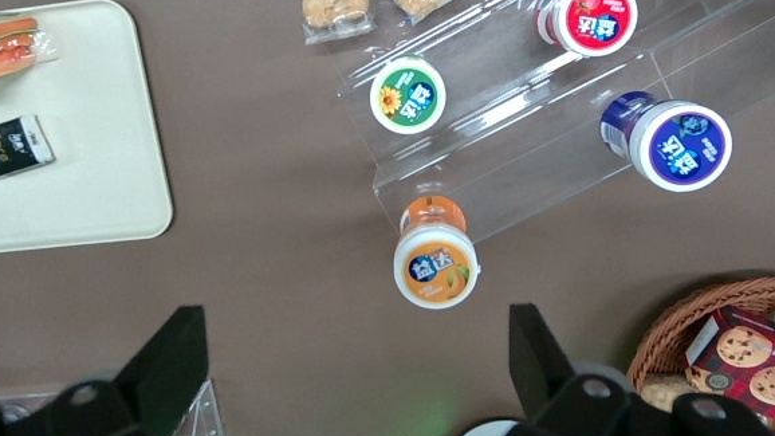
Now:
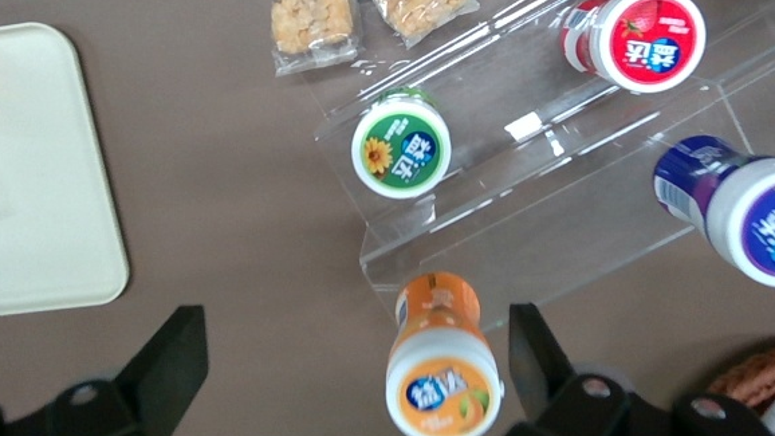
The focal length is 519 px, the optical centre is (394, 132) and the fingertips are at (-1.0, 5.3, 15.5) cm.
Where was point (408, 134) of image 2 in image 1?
[414, 84]
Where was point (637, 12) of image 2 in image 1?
out of view
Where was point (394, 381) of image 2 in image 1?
[400, 260]
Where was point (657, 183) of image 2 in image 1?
[603, 127]
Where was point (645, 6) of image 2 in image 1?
out of view
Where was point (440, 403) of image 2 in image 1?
[433, 275]
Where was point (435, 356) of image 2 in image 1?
[429, 240]
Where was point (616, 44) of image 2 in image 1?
[570, 19]
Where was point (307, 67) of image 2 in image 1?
[331, 38]
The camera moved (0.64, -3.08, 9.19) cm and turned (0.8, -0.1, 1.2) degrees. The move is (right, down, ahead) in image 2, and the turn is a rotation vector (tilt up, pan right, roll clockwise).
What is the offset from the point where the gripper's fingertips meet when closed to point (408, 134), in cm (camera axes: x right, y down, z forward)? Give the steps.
In image 1: (414, 84)
Lens distortion: small
Without the rotation = (414, 84) rotated by (-0.8, 0.1, -1.2) degrees = (414, 91)
Disparity in y = 91 - 134 = -43 px
Pixels from centre = 91 - 132 = -41 px
Depth = (focal length × move down - pixels from centre × move ahead) / disparity = (519 × (-3.08) - (-41) × 9.19) / (-43) = (-1598.52 - (-376.79)) / (-43) = -1221.73 / (-43) = 28.4 cm
Right of the camera = (x - centre x) × depth / focal length = (408 - 394) × 28.4 / 519 = 0.8 cm
Down from the camera = (y - centre y) × depth / focal length = (134 - 132) × 28.4 / 519 = 0.1 cm
Offset = (right, down, depth) - fingertips = (0.8, 0.1, 28.4) - (-1.0, 5.3, 15.5) = (1.8, -5.2, 12.9) cm
Would closing now pinch that exact spot? no
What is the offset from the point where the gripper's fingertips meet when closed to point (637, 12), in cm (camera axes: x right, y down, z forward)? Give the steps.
In image 1: out of view, so can't triangulate
Estimated depth ≈ 26.6 cm
Right of the camera ≈ 12.6 cm
Down from the camera ≈ -6.2 cm
Offset = (right, down, depth) - fingertips = (12.6, -6.2, 26.6) - (-1.0, 5.3, 15.5) = (13.6, -11.5, 11.1) cm
Would closing now pinch that exact spot? no
